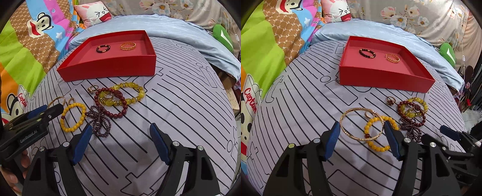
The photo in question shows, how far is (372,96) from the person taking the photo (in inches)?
7.46

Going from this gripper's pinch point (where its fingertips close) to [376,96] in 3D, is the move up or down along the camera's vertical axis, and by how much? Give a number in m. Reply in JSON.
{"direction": "up", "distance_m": 0.039}

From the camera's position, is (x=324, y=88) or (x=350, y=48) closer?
(x=324, y=88)

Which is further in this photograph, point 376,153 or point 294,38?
point 294,38

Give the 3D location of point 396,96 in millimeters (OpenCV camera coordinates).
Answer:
(80, -4, 201)

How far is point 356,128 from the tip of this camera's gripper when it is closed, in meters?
0.023

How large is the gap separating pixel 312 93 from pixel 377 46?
312 mm

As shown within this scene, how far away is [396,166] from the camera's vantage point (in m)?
0.111

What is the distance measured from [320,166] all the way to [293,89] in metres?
0.191

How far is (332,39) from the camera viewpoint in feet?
1.262

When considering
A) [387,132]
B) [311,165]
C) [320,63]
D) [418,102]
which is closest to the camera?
[311,165]

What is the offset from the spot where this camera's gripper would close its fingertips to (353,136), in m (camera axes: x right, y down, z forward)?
(-0.012, 0.025, 0.007)

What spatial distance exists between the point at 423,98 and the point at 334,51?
32.5 cm

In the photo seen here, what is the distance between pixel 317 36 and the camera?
36.5 cm

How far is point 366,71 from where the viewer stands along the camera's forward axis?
0.166 meters

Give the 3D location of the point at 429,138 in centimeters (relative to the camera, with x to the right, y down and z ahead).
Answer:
(10.3, 6.2, 10.1)

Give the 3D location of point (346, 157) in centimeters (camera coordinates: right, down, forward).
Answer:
(-2.2, 8.6, 11.5)

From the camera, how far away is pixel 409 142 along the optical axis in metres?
0.068

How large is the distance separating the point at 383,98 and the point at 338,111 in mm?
94

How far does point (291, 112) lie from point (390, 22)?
1.297 meters

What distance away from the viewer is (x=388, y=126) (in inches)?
3.99

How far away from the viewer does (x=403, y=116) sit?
0.548 feet

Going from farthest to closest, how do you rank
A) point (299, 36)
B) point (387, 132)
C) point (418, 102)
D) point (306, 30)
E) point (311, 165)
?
point (306, 30)
point (299, 36)
point (418, 102)
point (387, 132)
point (311, 165)

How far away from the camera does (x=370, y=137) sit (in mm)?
139

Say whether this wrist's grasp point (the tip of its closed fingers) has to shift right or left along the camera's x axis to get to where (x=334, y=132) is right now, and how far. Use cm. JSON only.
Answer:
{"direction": "left", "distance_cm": 2.8}

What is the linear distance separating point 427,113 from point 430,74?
0.367 ft
